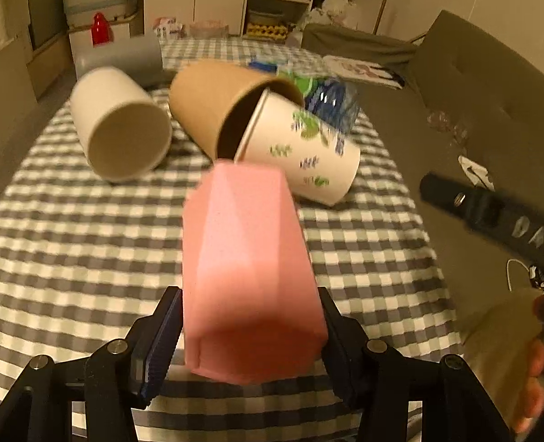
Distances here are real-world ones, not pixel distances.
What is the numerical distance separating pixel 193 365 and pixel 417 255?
0.624 ft

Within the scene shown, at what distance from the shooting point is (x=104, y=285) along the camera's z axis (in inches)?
5.79

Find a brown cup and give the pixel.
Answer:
(224,107)

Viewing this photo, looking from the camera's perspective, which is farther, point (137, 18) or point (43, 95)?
point (137, 18)

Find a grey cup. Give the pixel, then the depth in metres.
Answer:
(120, 60), 0.237 metres

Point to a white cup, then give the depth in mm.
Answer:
(120,130), 170 mm

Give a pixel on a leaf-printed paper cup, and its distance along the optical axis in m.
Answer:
[301,157], 0.177 m

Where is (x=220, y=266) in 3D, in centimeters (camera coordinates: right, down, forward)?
(-1.7, 1.5, 9.2)

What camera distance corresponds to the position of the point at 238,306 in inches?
3.28

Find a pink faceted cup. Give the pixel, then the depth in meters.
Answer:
[249, 270], 0.091 meters

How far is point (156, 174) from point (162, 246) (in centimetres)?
7.0

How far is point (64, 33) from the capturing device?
116.0 centimetres

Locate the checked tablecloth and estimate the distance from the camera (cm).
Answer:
[75,238], 16.1 cm

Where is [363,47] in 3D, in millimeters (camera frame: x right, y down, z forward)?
(426, -762, 1017)

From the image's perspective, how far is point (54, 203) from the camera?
6.82 inches

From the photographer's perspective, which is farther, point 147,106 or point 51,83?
point 51,83

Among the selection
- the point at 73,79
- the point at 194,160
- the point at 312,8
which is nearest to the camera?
the point at 194,160

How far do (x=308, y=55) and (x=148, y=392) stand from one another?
544mm

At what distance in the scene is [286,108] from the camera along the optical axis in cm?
17.6

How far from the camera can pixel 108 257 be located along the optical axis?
159 millimetres

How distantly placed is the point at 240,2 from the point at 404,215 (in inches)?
76.35

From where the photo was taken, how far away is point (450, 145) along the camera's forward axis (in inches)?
31.08

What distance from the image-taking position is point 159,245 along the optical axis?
174mm
